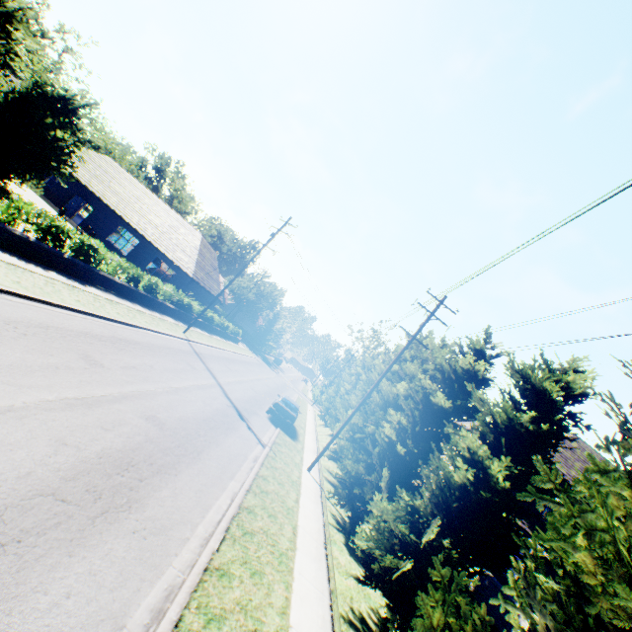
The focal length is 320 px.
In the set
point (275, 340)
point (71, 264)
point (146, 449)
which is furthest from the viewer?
point (275, 340)

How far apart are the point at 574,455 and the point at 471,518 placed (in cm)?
1762

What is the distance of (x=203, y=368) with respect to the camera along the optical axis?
18.8 meters

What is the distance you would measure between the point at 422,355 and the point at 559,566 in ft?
54.2

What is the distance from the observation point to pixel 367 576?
8.58 meters

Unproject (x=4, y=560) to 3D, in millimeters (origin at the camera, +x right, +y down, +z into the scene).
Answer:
(-3620, 2840, 3672)

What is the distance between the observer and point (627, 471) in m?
4.12

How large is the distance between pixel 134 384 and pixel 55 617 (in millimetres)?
7260

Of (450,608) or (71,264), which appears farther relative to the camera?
(71,264)

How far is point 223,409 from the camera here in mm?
14844

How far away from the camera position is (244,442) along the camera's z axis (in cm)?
1305

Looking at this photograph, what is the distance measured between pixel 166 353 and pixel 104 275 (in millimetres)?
5478

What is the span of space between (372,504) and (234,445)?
541cm

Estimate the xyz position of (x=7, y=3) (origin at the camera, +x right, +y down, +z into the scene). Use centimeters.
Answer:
(-1281, -1297, 1312)

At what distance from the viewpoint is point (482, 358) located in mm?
14414

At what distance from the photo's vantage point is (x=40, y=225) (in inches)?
515

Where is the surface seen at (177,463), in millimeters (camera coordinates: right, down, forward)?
(-3537, 3763, 8055)

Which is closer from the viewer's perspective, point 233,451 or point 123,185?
point 233,451

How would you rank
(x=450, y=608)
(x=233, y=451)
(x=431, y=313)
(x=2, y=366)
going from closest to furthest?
(x=450, y=608) < (x=2, y=366) < (x=233, y=451) < (x=431, y=313)

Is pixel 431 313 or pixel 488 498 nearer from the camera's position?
pixel 488 498

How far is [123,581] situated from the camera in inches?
177

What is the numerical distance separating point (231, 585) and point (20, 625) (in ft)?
11.0

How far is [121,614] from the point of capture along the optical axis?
13.5 ft
